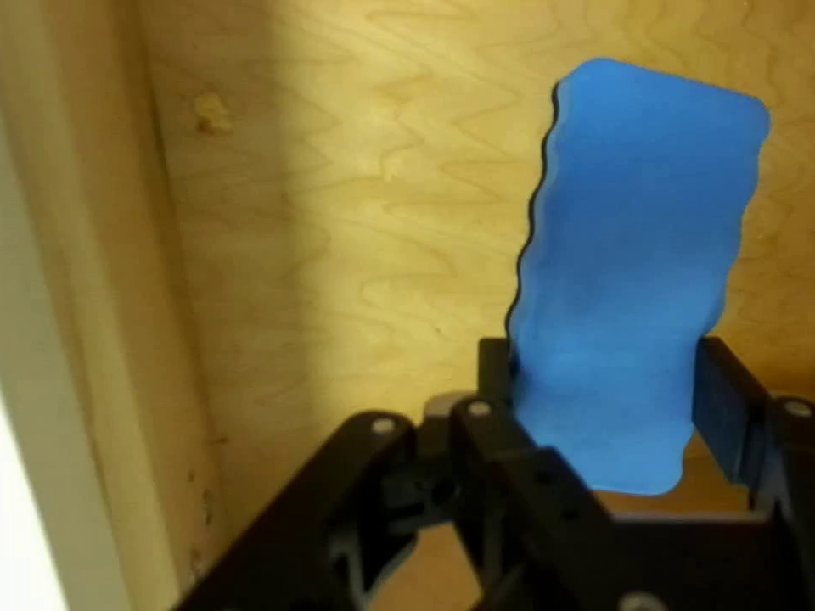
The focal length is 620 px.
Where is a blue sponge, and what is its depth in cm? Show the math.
Pixel: (658, 134)
Edge pixels: (521, 255), (722, 301)
Apparent span = √((722 - 521)² + (301 - 255)²) = 206 px
Real span ≈ 5.3 cm
Depth = focal length · real span / apparent span = 620 · 5.3 / 206 = 16.0 cm
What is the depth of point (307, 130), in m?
0.230
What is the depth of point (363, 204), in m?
0.246
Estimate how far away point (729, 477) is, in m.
0.140
